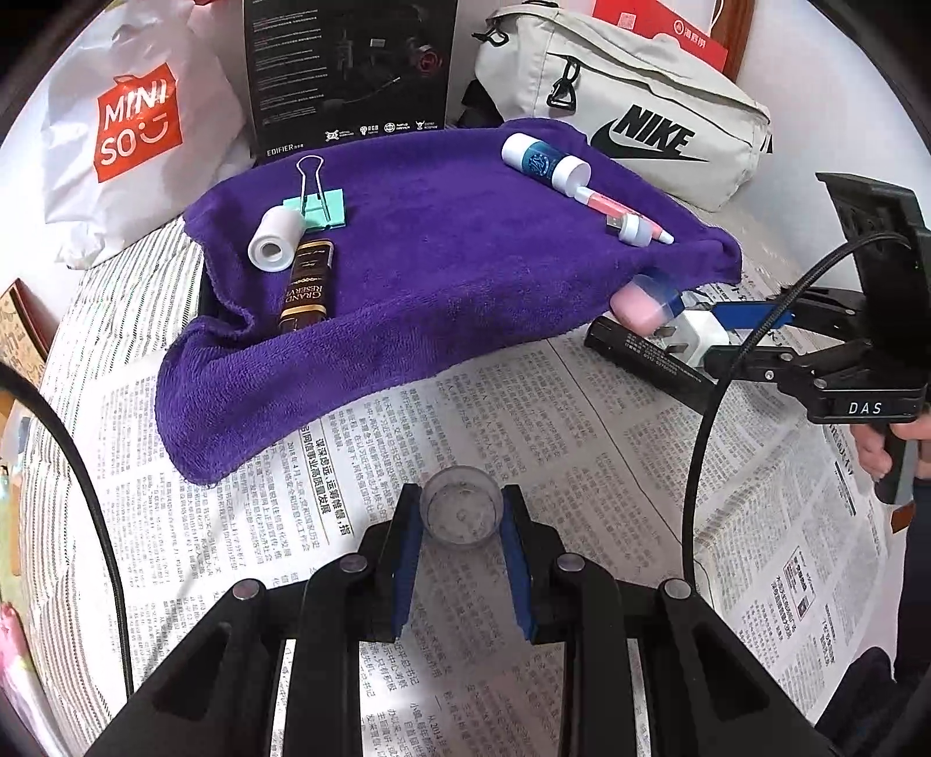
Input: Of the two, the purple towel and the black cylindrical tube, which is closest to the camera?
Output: the black cylindrical tube
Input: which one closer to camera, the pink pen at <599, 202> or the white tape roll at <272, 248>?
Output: the white tape roll
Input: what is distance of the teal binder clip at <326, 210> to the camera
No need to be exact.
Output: ~8 inches
